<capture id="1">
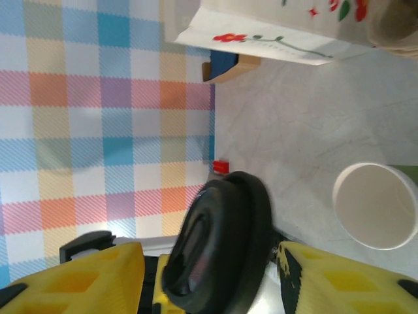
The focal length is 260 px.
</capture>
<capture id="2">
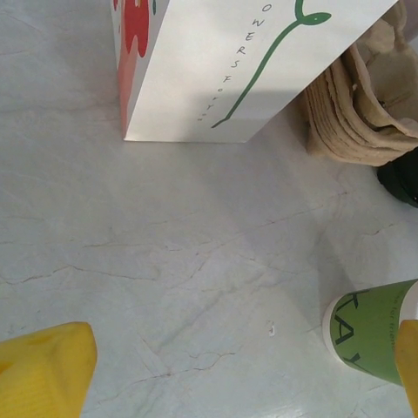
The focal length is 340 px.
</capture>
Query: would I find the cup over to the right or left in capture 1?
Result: right
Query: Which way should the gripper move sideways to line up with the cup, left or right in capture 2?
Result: right
